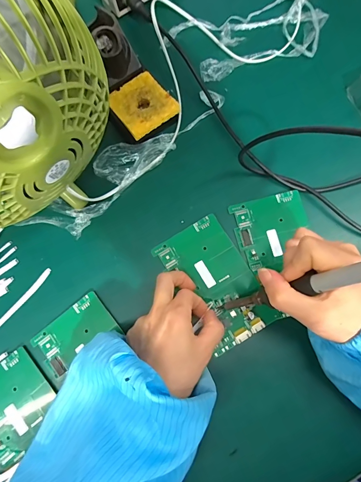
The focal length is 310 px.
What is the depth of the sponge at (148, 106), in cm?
36.0
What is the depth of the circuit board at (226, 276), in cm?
33.8
